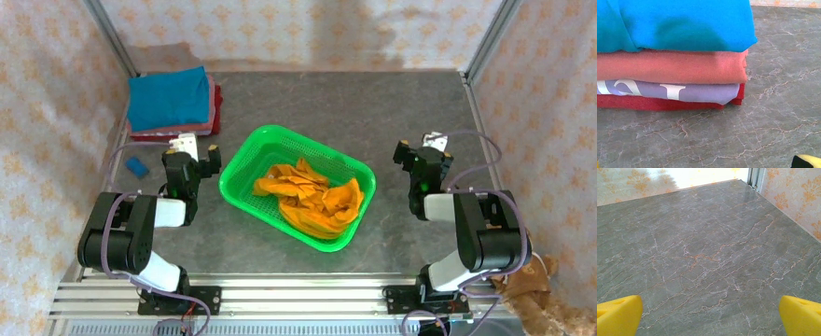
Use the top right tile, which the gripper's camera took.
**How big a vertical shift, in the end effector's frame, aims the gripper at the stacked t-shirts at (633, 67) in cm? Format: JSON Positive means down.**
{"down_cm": -2.2}

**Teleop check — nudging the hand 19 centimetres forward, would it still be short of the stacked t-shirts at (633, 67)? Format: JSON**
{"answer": false}

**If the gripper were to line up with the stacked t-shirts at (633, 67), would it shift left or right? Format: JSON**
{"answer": "left"}

